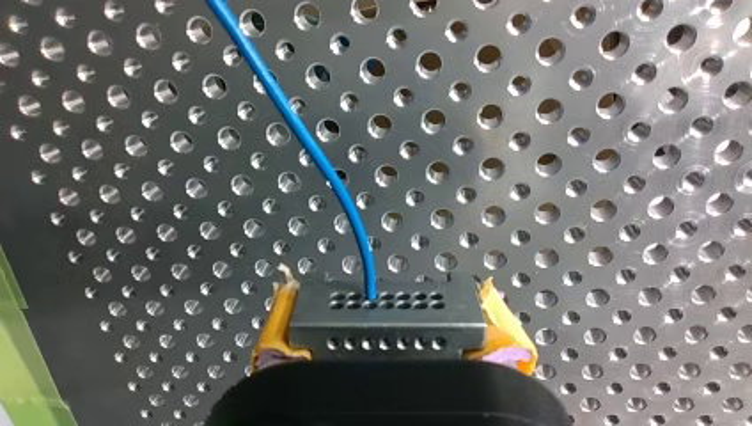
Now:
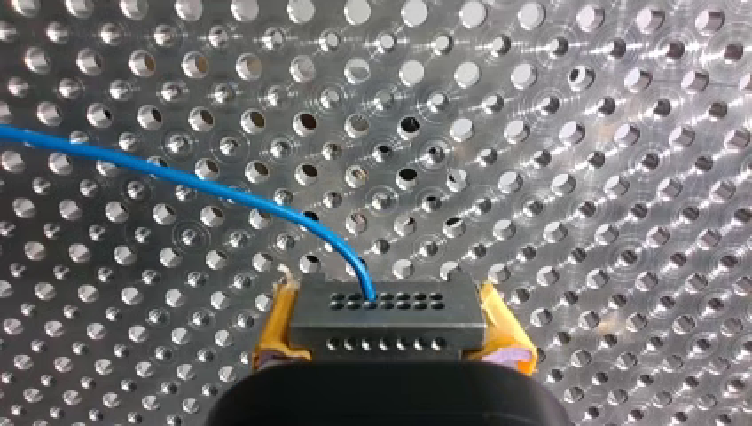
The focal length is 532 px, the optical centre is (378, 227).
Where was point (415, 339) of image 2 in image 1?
moved
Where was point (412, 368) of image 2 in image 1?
on the gripper
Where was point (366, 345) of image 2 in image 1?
moved
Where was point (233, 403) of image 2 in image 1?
on the gripper
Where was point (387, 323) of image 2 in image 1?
moved
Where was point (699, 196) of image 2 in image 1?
out of view
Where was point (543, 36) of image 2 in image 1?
out of view
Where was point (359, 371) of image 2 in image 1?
on the gripper
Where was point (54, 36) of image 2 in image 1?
out of view
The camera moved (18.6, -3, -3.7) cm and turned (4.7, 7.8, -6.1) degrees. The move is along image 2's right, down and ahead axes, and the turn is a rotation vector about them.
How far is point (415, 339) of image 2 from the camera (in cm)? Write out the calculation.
Match in image 1: it moved, so can't triangulate
Depth ≈ 11.2 cm
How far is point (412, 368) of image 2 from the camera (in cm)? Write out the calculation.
Match in image 1: it moves with the camera, so can't triangulate
Depth ≈ 8.4 cm
